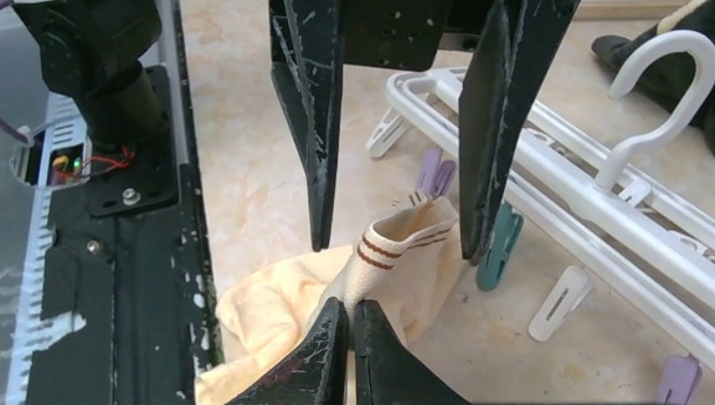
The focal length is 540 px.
Of the two, pixel (514, 345) and pixel (266, 384), the farther is pixel (514, 345).
The vector from pixel (683, 76) to pixel (9, 32) has a length of 27.6 inches.
Pixel (483, 323) lies at a distance from pixel (17, 261) of about 13.6 inches.
The distance between the lens and pixel (483, 323) is 13.7 inches.
How much farther pixel (9, 32) is than pixel (17, 261) from the camera: 9.2 inches.
